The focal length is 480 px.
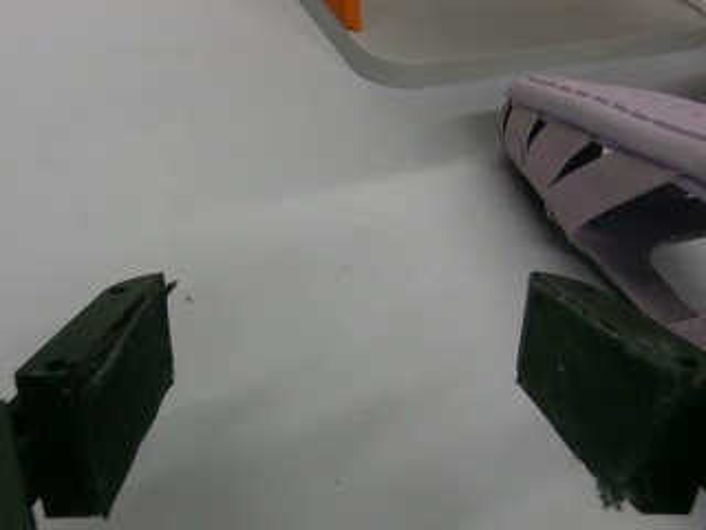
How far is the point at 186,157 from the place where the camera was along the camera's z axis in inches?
6.64

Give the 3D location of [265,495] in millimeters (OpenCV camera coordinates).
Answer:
(-20, 53, 108)

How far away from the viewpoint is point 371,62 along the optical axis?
0.215 meters

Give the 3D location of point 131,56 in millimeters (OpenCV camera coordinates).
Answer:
(-97, -91, 200)

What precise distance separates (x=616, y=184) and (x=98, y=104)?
182mm

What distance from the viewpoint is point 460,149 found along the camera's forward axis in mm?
201

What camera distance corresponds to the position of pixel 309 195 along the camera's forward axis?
6.64 inches

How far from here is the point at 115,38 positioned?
0.673 ft

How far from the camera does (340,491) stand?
11.2cm

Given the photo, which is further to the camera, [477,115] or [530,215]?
[477,115]

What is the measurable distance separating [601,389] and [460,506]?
57 millimetres

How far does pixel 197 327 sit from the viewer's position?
0.425 ft

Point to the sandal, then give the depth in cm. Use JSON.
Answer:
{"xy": [636, 166], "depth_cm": 14.3}

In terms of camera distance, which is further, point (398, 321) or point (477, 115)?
point (477, 115)

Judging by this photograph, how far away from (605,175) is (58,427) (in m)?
0.153

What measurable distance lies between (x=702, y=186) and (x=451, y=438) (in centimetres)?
9.2

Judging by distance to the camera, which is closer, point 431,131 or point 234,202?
point 234,202

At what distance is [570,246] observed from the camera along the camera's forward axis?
17.9 centimetres
